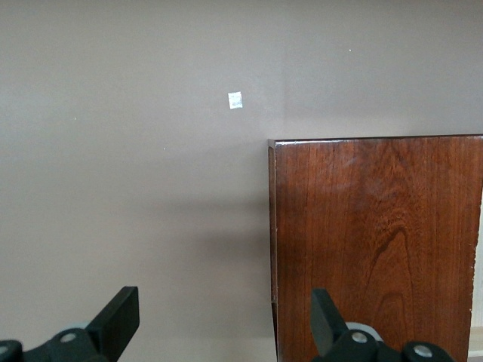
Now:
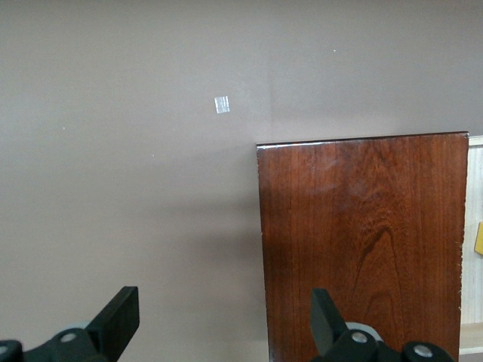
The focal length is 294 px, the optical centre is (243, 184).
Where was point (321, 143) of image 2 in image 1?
[339, 141]
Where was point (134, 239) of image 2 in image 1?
[142, 232]
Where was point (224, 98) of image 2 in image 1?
[237, 94]
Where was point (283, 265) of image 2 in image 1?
[296, 261]
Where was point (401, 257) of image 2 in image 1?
[415, 257]
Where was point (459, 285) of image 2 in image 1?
[471, 287]
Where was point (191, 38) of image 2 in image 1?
[207, 32]
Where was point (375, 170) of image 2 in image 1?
[392, 170]
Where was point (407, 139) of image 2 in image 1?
[425, 139]
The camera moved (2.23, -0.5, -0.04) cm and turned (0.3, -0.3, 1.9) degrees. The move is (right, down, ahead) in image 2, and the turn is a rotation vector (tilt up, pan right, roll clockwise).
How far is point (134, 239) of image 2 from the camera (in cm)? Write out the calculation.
In image 1: (142, 232)
Lens distortion: small
Corrected for the turn = (142, 232) rotated by (-0.3, 0.3, -1.9) degrees = (145, 237)
Parallax in x = 145 - 134 = 11 px
Pixels from centre = 145 - 243 = -98 px
Depth = (focal length * move right - pixels from centre * move ahead) / parallax = (294 * 2.23 - (-98) * (-0.04)) / 11 = (655.62 - 3.92) / 11 = 651.7 / 11 = 59.2 cm
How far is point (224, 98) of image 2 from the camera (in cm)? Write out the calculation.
In image 1: (237, 94)
Lens distortion: small
Corrected for the turn = (237, 94) rotated by (-0.3, 0.3, -1.9) degrees = (236, 96)
Parallax in x = 236 - 224 = 12 px
Pixels from centre = 236 - 243 = -7 px
Depth = (focal length * move right - pixels from centre * move ahead) / parallax = (294 * 2.23 - (-7) * (-0.04)) / 12 = (655.62 - 0.28) / 12 = 655.34 / 12 = 54.6 cm
